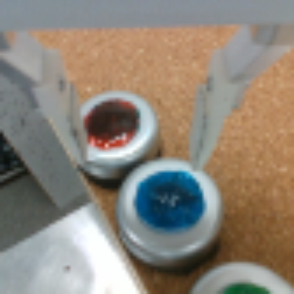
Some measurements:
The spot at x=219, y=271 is 3.4 cm above the table.
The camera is 25.2 cm above the table.
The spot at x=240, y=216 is 0.0 cm above the table.
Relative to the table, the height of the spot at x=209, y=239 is 3.4 cm.
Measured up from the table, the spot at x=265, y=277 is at 3.3 cm.
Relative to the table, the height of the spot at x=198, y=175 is 3.9 cm.
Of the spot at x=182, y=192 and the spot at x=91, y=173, the spot at x=182, y=192 is higher.
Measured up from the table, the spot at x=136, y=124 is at 4.0 cm.
